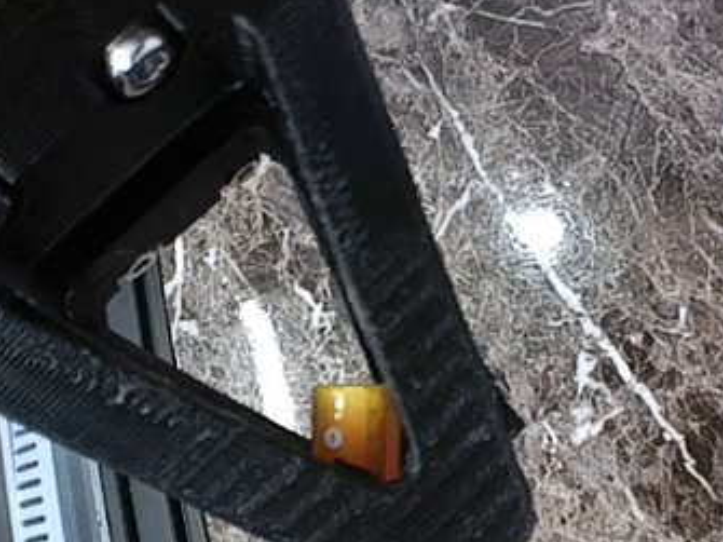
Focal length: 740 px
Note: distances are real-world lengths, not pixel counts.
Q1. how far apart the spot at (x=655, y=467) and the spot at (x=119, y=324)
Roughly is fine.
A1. 30 cm.

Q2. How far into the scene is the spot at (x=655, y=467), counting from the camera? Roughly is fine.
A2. 31 cm.

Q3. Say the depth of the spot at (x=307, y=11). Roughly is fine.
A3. 7 cm.

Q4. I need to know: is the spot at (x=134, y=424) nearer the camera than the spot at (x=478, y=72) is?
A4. Yes.

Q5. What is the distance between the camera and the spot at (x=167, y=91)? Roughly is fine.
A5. 7 cm.

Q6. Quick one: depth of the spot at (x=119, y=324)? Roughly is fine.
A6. 41 cm.

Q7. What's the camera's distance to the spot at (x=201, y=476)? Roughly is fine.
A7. 7 cm.

